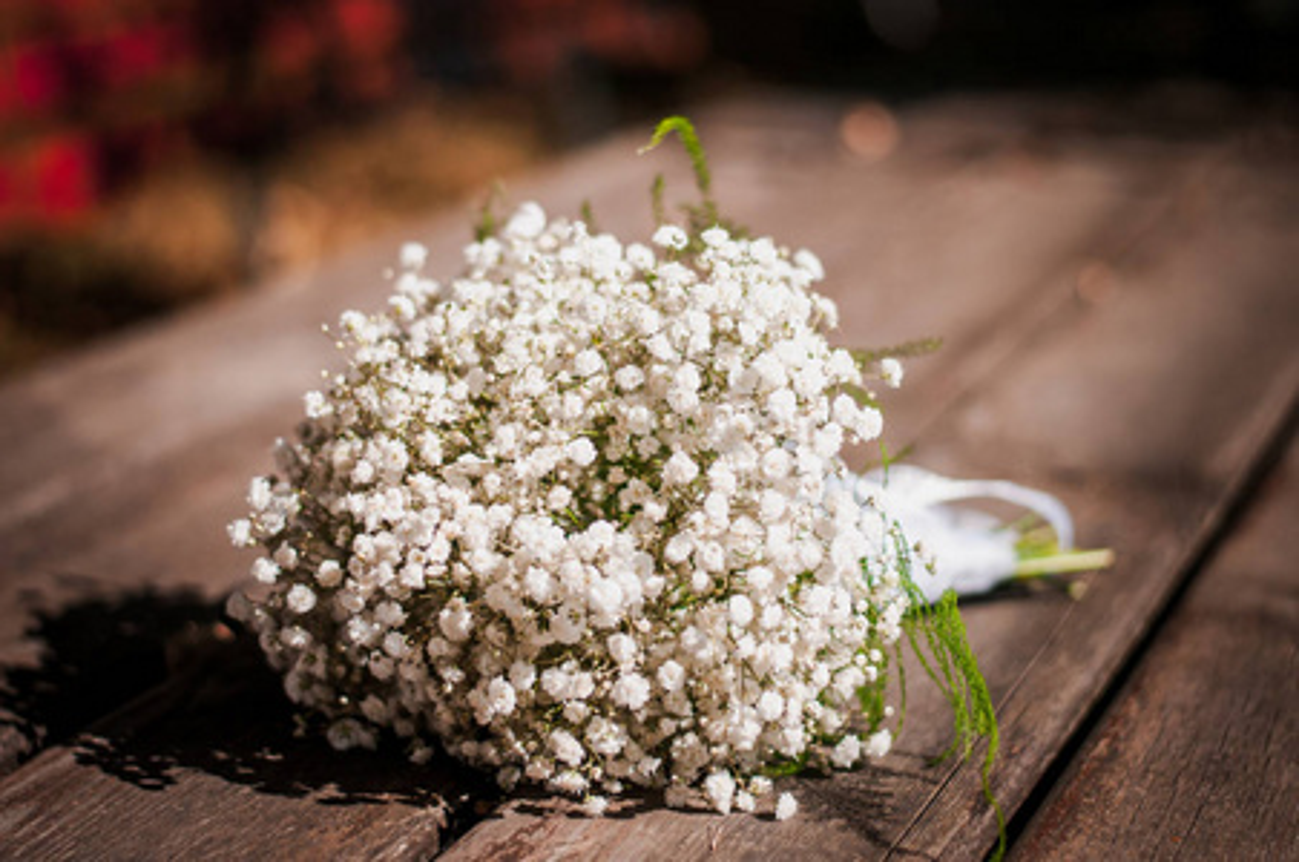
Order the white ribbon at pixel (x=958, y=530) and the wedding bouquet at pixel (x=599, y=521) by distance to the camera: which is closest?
the wedding bouquet
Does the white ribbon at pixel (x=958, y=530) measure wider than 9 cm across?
no
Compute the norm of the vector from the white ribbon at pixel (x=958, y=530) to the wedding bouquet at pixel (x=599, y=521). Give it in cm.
21.6 cm
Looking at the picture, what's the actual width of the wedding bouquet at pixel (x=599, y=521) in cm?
21.2 cm
